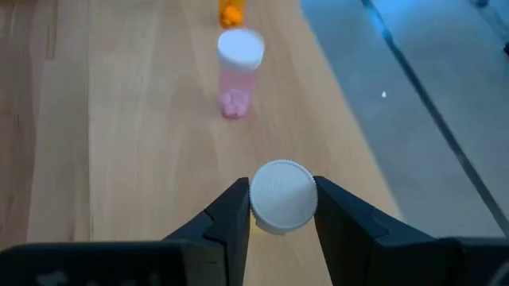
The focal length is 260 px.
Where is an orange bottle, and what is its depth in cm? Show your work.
Pixel: (227, 12)
Edges: (219, 14), (242, 14)
Apparent span = 242 - 219 = 23 px
Real span ≈ 2.1 cm
Depth = focal length * real span / apparent span = 260 * 2.1 / 23 = 23.7 cm
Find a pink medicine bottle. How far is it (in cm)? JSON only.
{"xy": [241, 44], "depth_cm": 14.4}
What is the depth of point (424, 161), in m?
1.420
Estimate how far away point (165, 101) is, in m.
0.189
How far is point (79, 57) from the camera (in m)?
0.366
